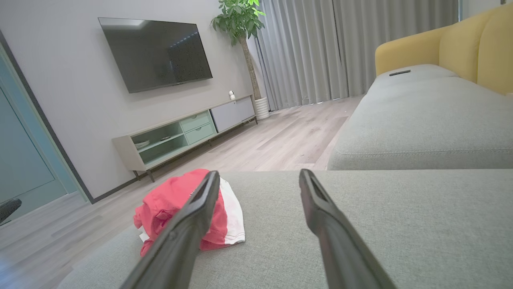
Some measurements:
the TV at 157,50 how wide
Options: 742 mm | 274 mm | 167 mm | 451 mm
742 mm
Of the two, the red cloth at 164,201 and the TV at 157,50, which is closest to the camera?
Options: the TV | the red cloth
the red cloth
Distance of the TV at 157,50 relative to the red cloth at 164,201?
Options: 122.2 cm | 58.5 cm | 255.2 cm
255.2 cm
